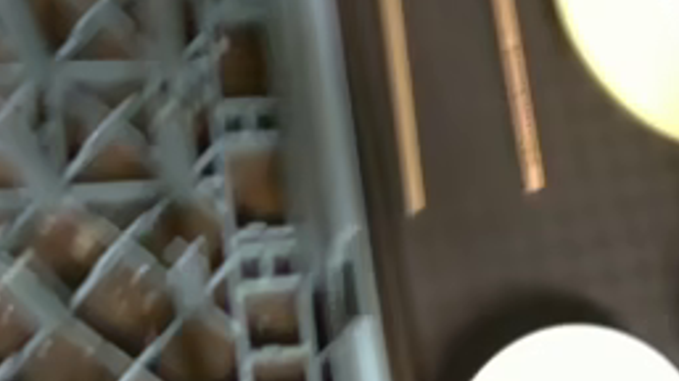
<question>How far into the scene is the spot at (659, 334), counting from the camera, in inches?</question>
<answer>Approximately 15.8 in</answer>
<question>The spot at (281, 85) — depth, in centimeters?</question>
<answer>Approximately 38.9 cm</answer>
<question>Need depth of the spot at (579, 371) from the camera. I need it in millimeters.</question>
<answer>Approximately 360 mm</answer>
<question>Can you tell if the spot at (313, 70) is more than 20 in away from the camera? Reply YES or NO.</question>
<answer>NO</answer>
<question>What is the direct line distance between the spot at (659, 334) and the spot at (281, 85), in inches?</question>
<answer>Approximately 8.4 in</answer>
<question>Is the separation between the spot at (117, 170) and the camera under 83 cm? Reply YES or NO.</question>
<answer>YES</answer>
